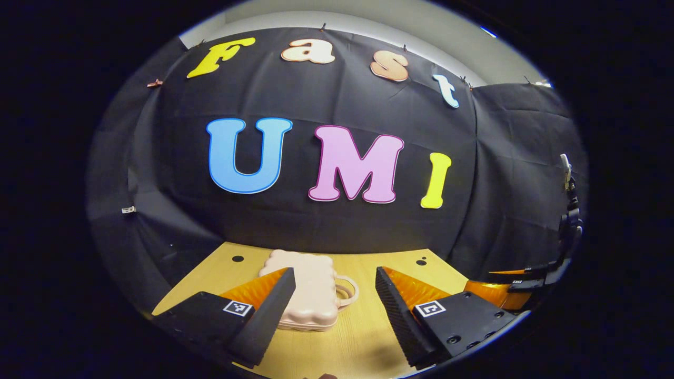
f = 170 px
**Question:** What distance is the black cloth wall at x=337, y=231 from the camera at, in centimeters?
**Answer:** Approximately 66.6 centimeters.

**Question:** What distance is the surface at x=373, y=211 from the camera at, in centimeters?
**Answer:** Approximately 65.8 centimeters.

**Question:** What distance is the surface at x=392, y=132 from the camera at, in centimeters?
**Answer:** Approximately 58.3 centimeters.

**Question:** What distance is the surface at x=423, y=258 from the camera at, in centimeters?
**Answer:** Approximately 70.6 centimeters.

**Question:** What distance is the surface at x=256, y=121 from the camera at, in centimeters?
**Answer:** Approximately 49.2 centimeters.

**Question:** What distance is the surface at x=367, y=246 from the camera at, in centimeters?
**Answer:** Approximately 71.3 centimeters.

